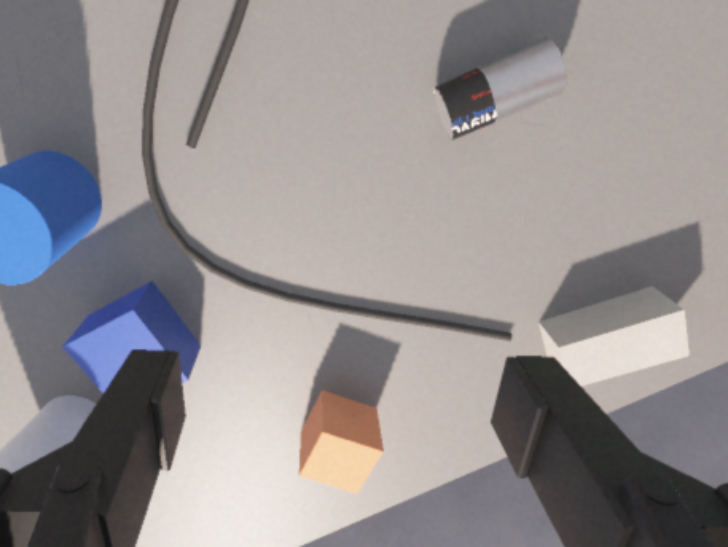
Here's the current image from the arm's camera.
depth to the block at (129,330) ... 25.6 cm
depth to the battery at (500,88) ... 23.4 cm
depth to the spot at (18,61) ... 22.9 cm
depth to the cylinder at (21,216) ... 20.1 cm
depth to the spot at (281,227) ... 27.8 cm
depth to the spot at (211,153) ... 25.7 cm
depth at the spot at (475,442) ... 35.6 cm
